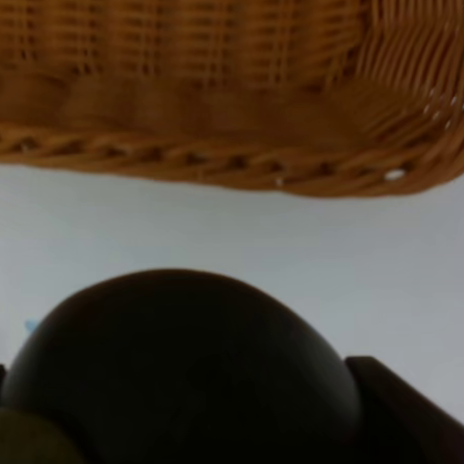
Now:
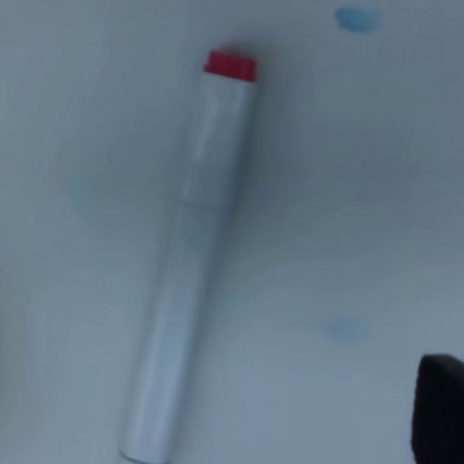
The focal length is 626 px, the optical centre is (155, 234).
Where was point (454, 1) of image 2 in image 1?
[86, 281]
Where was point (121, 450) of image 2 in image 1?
out of view
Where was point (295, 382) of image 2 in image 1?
out of view
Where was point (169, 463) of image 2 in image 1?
out of view
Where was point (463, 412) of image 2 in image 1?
on the gripper
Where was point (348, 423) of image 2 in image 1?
out of view
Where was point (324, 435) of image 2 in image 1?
out of view
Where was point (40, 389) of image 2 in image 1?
out of view
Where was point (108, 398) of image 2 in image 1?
out of view
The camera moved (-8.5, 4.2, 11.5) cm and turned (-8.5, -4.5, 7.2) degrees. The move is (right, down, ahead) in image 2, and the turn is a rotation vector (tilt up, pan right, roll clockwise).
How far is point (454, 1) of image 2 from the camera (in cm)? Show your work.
Match in image 1: (86, 281)
Lens distortion: small
With the camera's turn undone = (86, 281) rotated by (8.5, 4.5, -7.2) degrees = (136, 193)
Disparity in x = 136 - 454 = -318 px
Pixels from centre = 136 - 155 = -19 px
Depth = (focal length × move right - pixels from centre × move ahead) / disparity = (626 × (-8.5) - (-19) × 11.5) / (-318) = (-5321 - (-218.5)) / (-318) = -5102.5 / (-318) = 16.0 cm
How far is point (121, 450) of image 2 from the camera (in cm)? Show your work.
Match in image 1: out of view, so can't triangulate
Estimated depth ≈ 20.3 cm
